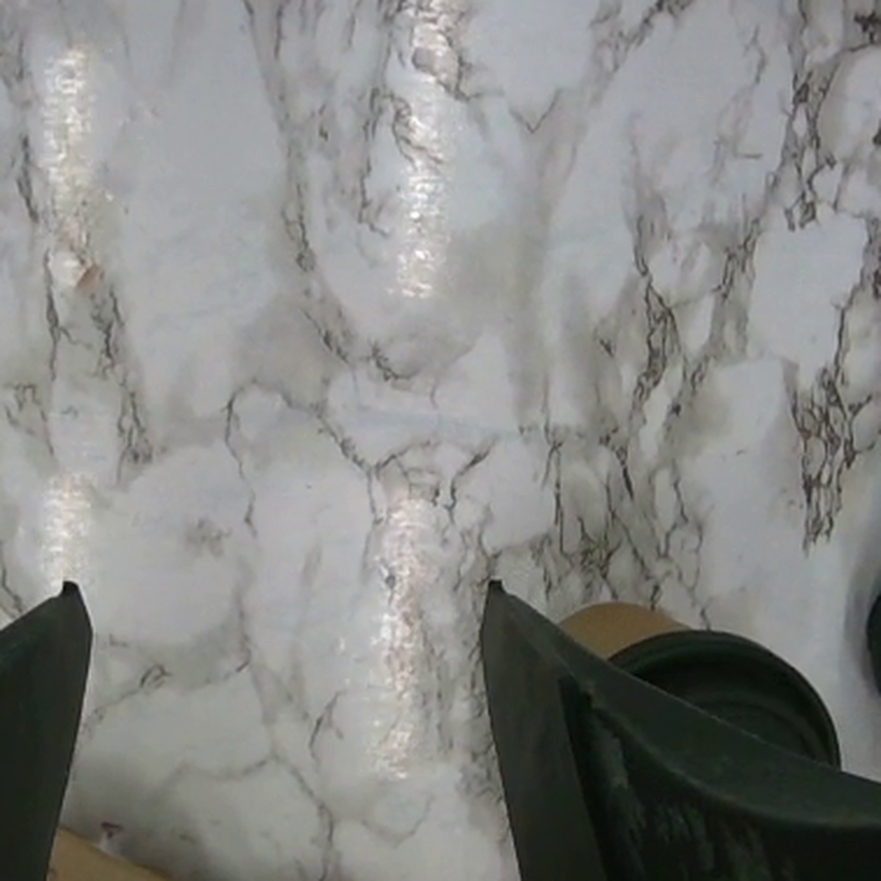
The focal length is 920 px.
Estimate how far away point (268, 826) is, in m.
0.38
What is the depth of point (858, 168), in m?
0.33
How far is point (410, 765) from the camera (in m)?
0.37
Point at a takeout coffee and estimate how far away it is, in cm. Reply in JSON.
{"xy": [714, 684], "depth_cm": 25.8}
